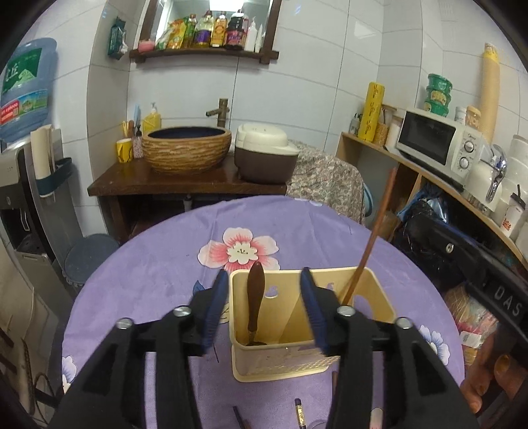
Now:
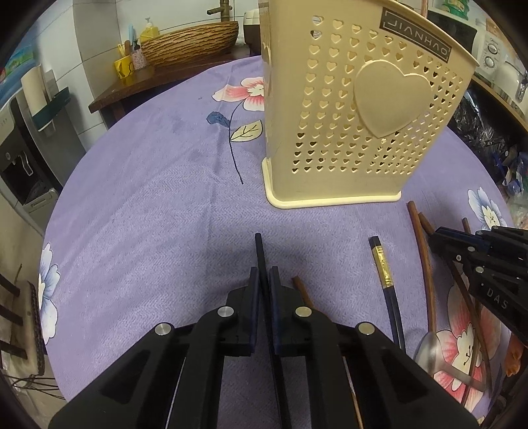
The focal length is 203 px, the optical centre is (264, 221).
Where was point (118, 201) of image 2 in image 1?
hidden
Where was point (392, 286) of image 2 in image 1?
[305, 425]
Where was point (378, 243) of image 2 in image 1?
[299, 403]
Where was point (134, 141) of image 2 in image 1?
[135, 294]
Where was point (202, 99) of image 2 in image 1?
[189, 257]
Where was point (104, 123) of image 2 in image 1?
[99, 207]
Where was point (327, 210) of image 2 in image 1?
[270, 383]
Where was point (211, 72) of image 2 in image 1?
[198, 214]
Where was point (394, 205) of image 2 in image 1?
[321, 374]
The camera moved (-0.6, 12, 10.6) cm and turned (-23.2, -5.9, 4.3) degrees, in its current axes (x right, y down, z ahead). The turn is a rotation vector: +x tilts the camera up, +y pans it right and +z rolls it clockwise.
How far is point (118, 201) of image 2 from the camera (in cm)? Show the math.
In image 1: hidden, so can't triangulate
Estimated depth ≈ 15.9 cm
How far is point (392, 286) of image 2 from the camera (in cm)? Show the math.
In image 1: (305, 425)
Lens distortion: too large to triangulate
Estimated depth ≈ 11.6 cm
